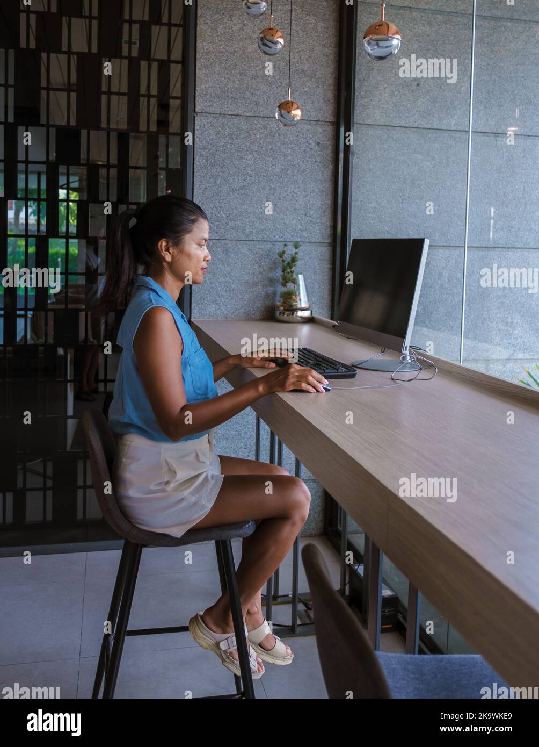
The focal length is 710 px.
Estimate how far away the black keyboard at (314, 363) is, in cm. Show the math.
Endpoints: (274, 357), (353, 378)
Physical size ~ 23.3 cm
Size in the image = sqrt((353 - 274)**2 + (378 - 357)**2) = 82 px
Depth = focal length * physical size / size in the image = 710 * 23.3 / 82 = 201.7 cm
